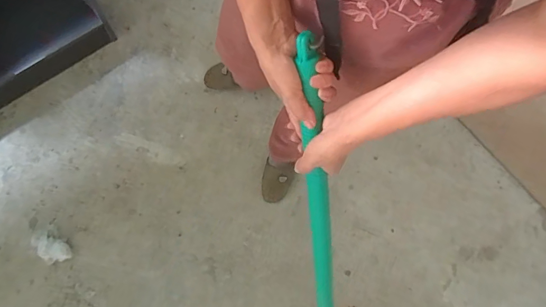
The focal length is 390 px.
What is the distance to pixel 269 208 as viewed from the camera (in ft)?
3.830

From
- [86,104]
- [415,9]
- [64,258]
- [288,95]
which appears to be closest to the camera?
[415,9]

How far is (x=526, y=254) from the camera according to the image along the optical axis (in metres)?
1.221

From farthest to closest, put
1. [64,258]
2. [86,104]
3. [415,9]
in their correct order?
[86,104]
[64,258]
[415,9]

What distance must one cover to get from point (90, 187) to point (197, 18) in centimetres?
68.0

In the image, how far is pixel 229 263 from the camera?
44.38 inches

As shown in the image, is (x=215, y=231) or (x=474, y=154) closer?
(x=215, y=231)

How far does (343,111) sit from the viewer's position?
0.444m

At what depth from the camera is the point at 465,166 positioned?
126.5 cm

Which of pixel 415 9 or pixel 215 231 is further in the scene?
pixel 215 231

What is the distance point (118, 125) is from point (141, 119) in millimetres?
78

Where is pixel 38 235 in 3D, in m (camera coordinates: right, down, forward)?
(-0.676, 0.235, 1.075)

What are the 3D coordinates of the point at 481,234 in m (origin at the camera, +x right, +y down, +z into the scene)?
(0.606, 0.235, 1.204)

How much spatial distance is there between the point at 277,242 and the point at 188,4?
2.898 feet

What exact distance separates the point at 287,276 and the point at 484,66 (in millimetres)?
917

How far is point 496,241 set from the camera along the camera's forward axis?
1214 millimetres

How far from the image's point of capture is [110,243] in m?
1.117

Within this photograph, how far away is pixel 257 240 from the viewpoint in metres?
1.150

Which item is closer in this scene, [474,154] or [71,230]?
[71,230]

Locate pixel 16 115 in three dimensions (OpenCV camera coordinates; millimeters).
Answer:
(-846, -123, 1206)

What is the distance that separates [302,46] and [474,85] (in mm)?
171

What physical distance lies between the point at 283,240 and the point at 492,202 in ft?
2.137

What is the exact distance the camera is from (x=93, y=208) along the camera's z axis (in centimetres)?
113.7
